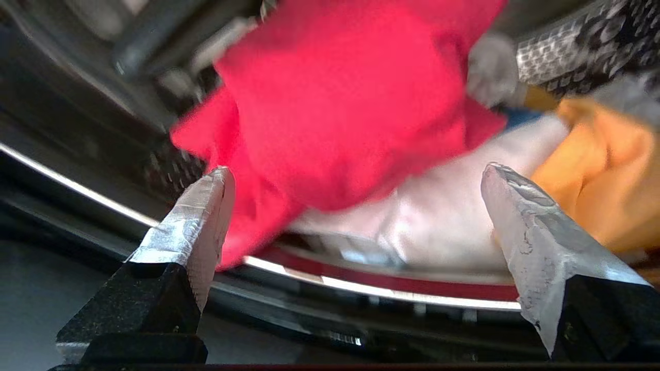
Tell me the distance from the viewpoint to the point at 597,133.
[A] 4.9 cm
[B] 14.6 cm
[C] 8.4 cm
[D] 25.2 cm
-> [B] 14.6 cm
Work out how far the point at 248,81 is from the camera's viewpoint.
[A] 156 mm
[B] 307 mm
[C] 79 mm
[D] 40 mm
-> [A] 156 mm
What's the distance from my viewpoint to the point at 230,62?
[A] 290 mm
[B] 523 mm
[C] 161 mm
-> [C] 161 mm
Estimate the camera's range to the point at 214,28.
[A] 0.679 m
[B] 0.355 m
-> [B] 0.355 m
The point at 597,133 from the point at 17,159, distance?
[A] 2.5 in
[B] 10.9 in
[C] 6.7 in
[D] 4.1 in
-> [B] 10.9 in
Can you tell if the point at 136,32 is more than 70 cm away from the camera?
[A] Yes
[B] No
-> [B] No
